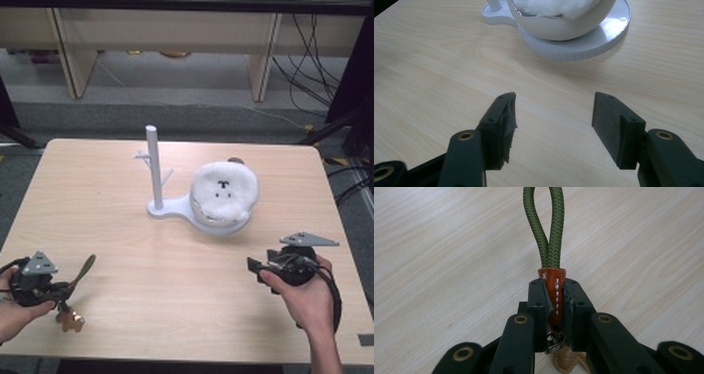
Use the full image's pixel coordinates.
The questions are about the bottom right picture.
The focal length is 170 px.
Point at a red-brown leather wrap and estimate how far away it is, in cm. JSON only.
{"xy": [551, 276], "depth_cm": 9.7}
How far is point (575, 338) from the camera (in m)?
0.080
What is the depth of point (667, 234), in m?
0.169
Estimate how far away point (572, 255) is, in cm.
16.2
